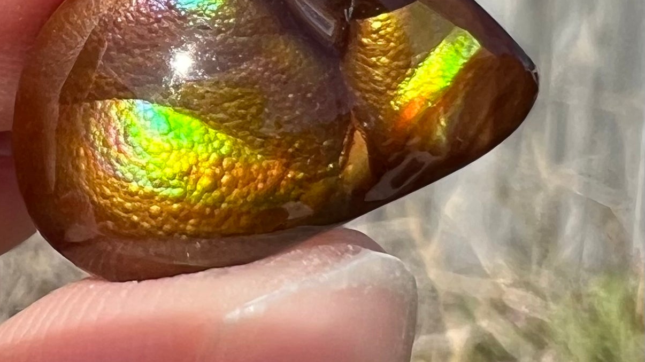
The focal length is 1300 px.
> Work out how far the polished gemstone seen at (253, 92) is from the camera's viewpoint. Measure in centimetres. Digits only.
5.2
